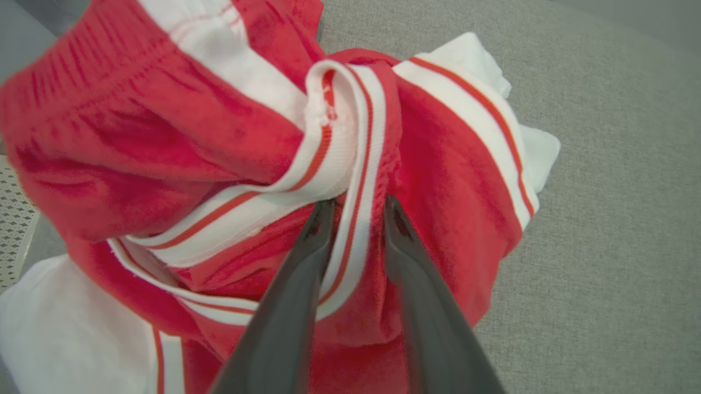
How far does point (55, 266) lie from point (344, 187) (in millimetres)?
142

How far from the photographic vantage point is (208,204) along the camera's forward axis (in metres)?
0.098

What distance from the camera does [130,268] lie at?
117mm

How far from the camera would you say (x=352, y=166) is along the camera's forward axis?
0.293 feet

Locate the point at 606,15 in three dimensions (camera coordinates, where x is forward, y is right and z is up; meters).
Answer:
(0.247, 0.254, 0.170)

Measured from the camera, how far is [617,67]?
0.726ft

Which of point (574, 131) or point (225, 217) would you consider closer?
point (225, 217)

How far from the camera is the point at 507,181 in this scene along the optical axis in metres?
0.098

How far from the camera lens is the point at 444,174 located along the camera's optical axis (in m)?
0.097

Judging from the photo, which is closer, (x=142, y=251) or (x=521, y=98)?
(x=142, y=251)

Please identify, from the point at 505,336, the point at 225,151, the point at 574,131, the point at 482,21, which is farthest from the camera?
the point at 482,21

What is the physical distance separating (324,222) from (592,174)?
0.206 metres

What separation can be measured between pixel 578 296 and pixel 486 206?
0.127 m

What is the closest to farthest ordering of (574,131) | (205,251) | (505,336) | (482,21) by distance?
(205,251), (505,336), (574,131), (482,21)

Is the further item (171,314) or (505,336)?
(505,336)

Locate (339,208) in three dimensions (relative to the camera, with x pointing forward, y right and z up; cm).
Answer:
(9.6, -0.4, -0.7)

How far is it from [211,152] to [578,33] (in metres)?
0.313

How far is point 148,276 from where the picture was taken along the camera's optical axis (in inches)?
4.59

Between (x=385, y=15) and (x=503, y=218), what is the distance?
0.585 ft

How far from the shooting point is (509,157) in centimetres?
9.7

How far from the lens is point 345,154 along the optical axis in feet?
0.286

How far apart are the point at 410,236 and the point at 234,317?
79 mm

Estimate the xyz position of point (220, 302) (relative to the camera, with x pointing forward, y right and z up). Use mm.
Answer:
(110, -53, -48)
